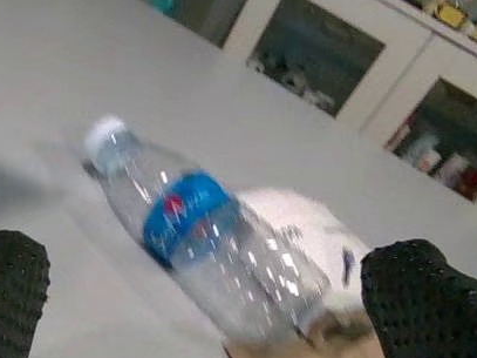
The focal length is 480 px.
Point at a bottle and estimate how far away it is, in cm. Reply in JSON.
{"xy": [257, 285], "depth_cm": 22.6}
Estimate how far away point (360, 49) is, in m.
0.959
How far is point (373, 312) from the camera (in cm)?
9.8
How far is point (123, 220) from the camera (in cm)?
25.6
